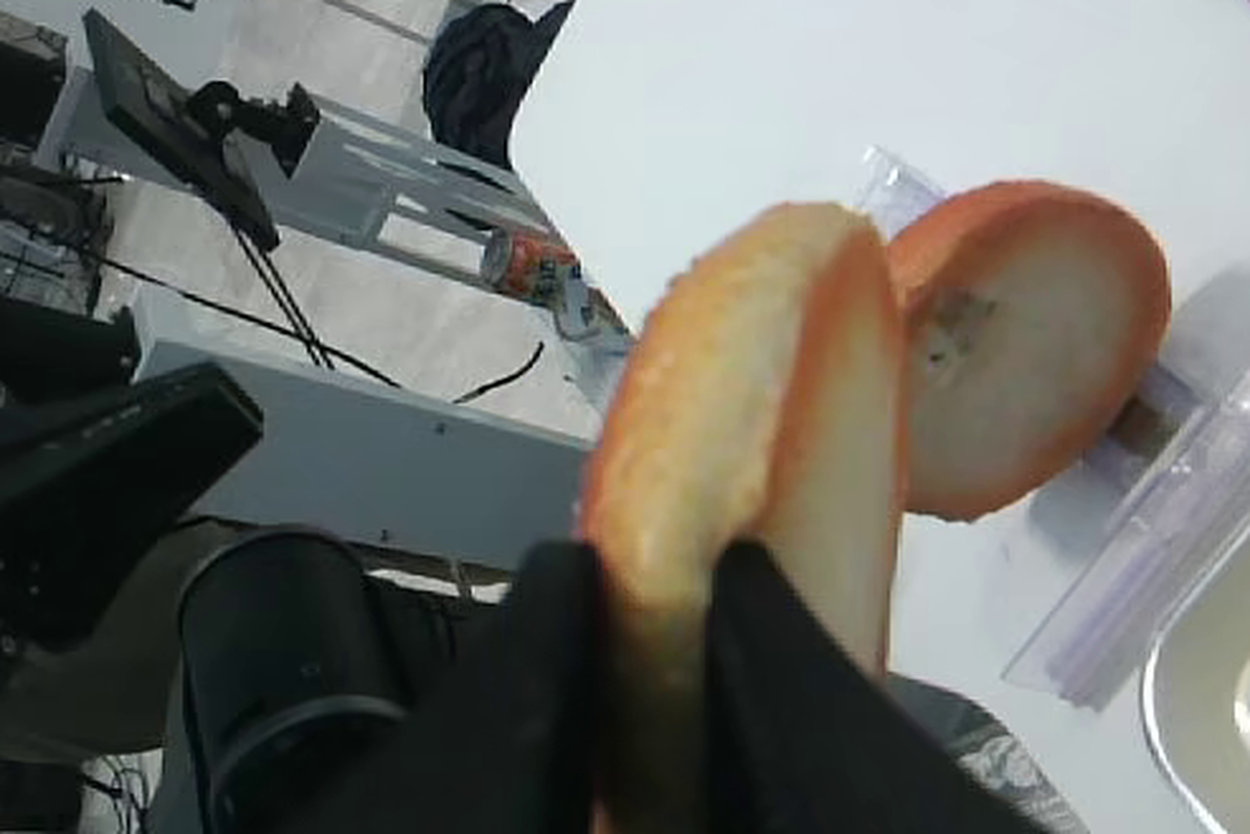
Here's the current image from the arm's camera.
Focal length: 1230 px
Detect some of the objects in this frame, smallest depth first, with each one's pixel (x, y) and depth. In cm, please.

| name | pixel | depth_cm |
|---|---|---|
| orange bread slice | [1035, 310] | 30.3 |
| clear plastic holder | [896, 193] | 43.9 |
| black monitor | [138, 95] | 104.2 |
| orange can | [526, 267] | 119.1 |
| black backpack | [480, 69] | 134.9 |

